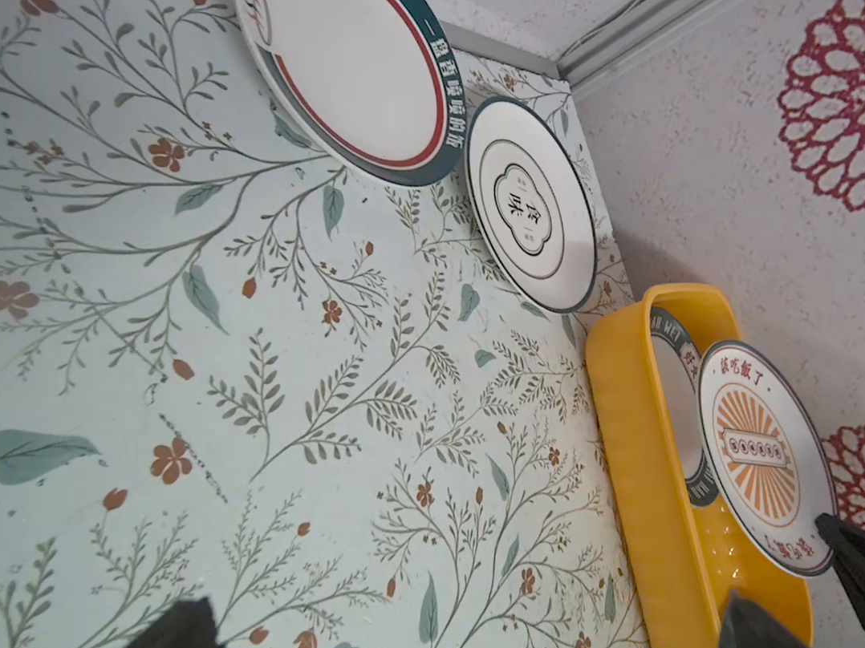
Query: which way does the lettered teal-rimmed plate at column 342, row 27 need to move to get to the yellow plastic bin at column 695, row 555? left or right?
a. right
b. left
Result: a
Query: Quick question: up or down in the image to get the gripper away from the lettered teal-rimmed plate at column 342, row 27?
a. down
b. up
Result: a
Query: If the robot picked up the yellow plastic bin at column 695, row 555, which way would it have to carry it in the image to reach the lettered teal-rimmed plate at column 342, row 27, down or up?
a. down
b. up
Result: b
